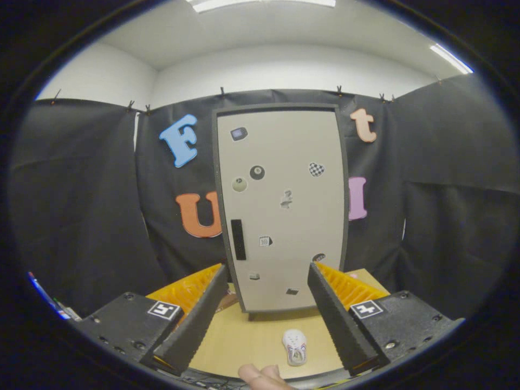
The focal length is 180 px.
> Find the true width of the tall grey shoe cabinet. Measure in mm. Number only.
385
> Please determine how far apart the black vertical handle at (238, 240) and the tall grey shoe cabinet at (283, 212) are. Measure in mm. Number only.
171
